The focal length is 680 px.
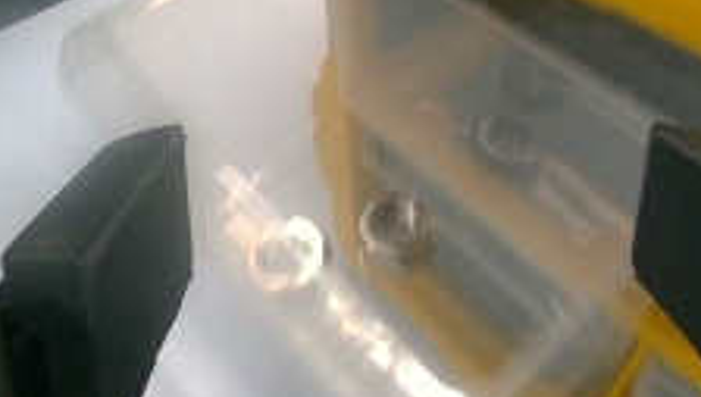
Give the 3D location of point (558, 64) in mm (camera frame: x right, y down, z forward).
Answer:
(45, -29, 145)

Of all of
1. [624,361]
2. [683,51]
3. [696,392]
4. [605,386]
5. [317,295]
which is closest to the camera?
[317,295]

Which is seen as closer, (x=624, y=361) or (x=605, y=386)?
(x=624, y=361)

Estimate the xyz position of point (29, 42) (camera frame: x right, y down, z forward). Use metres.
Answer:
(-0.216, -0.106, 0.449)

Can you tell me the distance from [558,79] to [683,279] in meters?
0.07

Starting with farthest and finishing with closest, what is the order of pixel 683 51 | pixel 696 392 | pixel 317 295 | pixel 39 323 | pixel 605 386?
pixel 605 386
pixel 696 392
pixel 683 51
pixel 317 295
pixel 39 323

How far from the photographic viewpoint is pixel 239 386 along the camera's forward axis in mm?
306

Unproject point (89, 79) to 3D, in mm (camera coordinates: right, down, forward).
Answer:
(-57, -26, 148)

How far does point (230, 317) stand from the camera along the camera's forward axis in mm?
326

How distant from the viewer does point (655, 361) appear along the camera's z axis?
19.4cm

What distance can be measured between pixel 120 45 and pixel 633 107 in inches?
4.30

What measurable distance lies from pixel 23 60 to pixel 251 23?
0.32 m

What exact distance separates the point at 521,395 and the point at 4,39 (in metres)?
0.46

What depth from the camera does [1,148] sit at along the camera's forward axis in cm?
39.3

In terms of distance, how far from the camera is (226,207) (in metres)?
0.12

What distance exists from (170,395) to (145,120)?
0.642 ft

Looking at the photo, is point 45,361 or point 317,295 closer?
point 45,361

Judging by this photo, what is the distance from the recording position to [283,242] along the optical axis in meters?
0.11

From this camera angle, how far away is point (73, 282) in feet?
0.22

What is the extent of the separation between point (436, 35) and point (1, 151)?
316mm

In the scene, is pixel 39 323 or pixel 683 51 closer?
pixel 39 323

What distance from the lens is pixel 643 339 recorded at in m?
0.19

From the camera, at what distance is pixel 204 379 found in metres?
0.31
